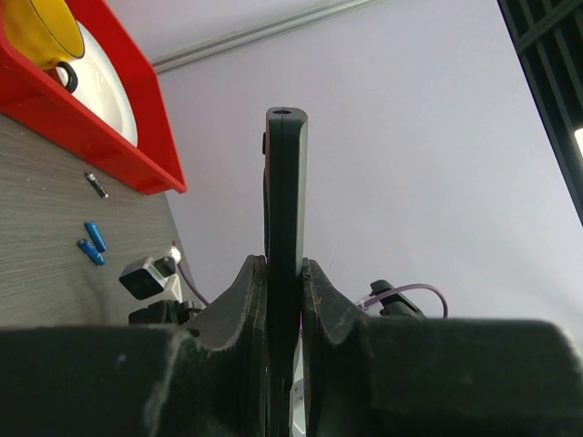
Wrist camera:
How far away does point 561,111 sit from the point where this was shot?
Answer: It's about 208.3 cm away.
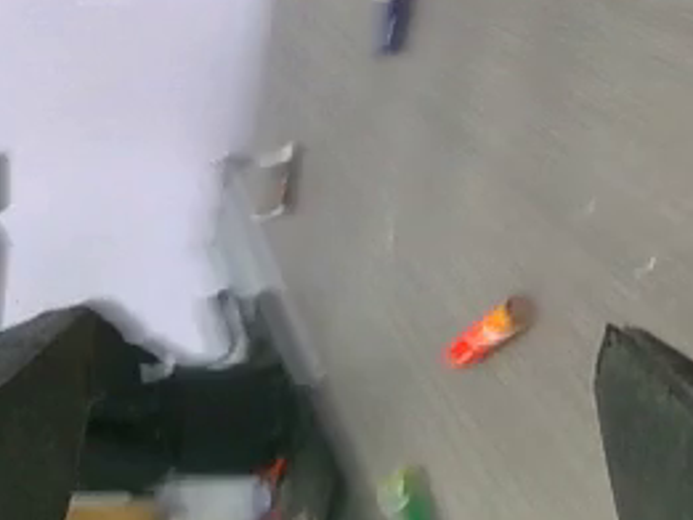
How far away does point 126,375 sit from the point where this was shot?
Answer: It's about 52.6 cm away.
